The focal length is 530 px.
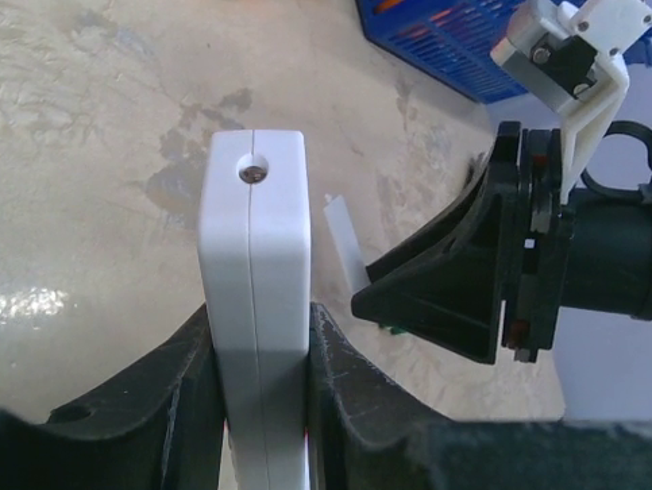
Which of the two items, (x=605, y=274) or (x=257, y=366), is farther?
(x=605, y=274)

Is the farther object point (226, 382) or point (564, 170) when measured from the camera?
point (564, 170)

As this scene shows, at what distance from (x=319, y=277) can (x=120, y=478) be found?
0.287 m

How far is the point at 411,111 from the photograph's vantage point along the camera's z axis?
0.538m

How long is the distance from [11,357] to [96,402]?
0.126 meters

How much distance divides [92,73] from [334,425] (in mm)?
221

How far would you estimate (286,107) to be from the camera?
35.7 centimetres

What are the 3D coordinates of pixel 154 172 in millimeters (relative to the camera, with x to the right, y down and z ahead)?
(-83, -35, 250)

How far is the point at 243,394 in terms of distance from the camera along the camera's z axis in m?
0.118

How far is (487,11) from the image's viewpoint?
0.465 metres

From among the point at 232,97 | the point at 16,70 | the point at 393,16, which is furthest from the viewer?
the point at 393,16

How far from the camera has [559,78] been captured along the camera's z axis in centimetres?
19.7

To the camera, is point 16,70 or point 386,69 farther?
point 386,69

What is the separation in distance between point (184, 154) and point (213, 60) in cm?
7.4

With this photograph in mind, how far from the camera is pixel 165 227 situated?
24.8cm

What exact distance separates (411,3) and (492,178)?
0.298 m

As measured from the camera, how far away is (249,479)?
14.5 centimetres

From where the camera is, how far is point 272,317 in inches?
3.98

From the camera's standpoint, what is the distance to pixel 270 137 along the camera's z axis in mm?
105

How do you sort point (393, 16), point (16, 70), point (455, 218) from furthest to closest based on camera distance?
1. point (393, 16)
2. point (455, 218)
3. point (16, 70)

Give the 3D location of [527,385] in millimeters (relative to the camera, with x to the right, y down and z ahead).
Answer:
(229, 160, 618)

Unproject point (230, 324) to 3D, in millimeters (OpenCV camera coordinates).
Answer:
(-19, 15, 101)

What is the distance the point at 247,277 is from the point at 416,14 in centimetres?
42.8
